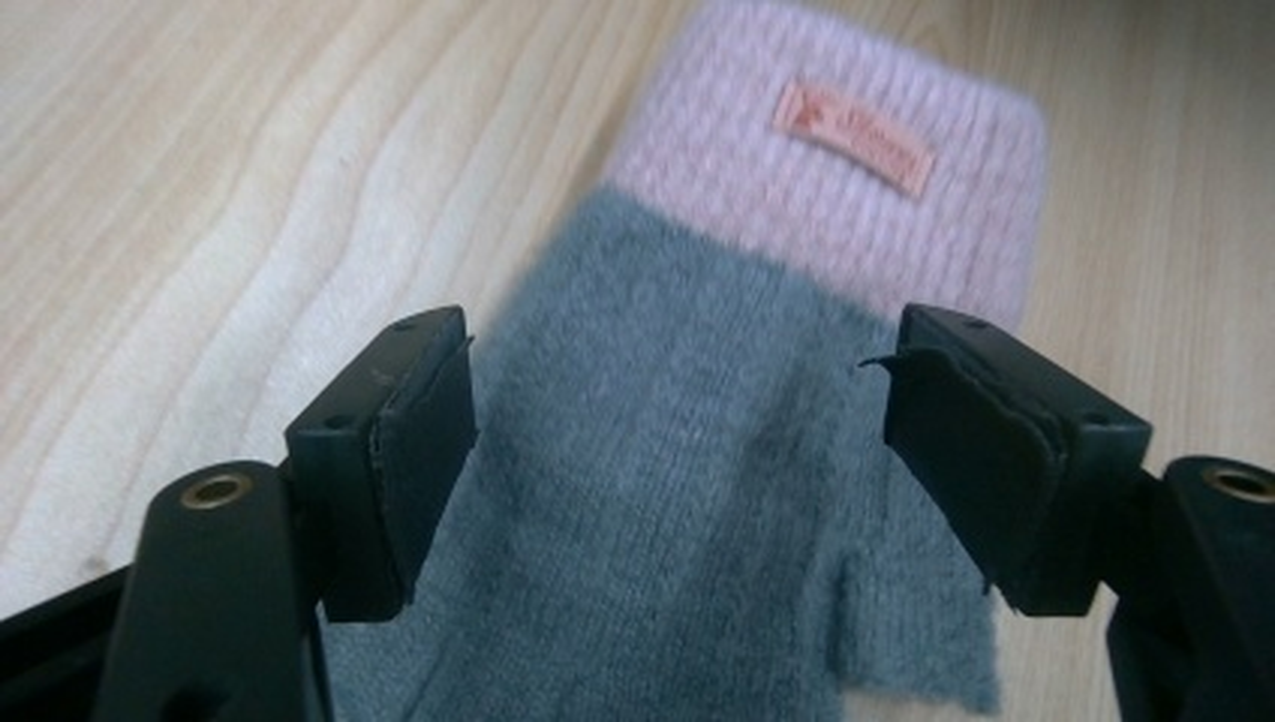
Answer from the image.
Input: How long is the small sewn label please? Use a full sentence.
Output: The real-world length of the small sewn label comes to approximately 3.0 cm.
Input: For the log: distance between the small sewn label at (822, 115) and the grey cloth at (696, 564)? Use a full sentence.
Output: From the small sewn label at (822, 115) to the grey cloth at (696, 564) it is 8.3 cm.
